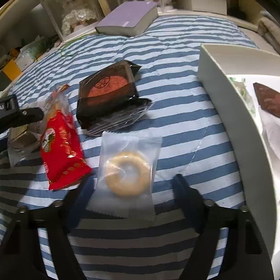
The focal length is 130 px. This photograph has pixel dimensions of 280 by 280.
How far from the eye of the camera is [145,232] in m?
0.092

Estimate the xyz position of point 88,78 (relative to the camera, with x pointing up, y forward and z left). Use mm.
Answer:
(74, 139, 61)

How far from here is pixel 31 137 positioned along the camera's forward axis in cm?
12.7

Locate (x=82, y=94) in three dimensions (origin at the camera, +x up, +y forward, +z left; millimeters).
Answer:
(50, 130, 62)

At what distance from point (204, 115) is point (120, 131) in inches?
3.39

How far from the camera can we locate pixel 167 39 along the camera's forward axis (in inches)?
7.16

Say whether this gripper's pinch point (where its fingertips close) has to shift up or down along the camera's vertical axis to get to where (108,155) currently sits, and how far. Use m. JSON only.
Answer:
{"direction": "up", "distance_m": 0.024}

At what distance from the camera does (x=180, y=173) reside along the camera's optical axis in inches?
4.20

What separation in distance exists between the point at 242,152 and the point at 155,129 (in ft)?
0.273

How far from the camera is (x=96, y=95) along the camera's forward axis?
12.2 cm

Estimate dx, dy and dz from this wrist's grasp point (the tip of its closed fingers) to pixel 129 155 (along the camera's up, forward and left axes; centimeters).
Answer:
(2.5, -1.7, 0.3)

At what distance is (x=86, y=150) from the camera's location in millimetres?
126

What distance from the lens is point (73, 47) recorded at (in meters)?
0.224

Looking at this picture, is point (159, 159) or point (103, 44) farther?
point (103, 44)

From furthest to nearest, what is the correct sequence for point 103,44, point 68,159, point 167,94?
1. point 103,44
2. point 167,94
3. point 68,159

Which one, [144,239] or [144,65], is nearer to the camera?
[144,239]

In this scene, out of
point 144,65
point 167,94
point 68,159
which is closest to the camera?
point 68,159

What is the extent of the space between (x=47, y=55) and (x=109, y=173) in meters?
0.432

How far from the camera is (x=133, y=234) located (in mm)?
92

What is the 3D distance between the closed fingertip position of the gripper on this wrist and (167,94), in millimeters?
96

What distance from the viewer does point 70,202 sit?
6.6 cm

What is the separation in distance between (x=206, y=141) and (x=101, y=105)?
0.103m

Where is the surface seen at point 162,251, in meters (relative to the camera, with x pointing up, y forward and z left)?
(-0.094, 0.082, -0.021)

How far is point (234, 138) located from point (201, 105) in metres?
0.050

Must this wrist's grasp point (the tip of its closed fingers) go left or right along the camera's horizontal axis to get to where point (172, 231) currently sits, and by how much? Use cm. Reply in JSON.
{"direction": "right", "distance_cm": 3.4}

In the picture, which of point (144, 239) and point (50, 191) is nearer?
point (144, 239)

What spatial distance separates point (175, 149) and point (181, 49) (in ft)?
0.522
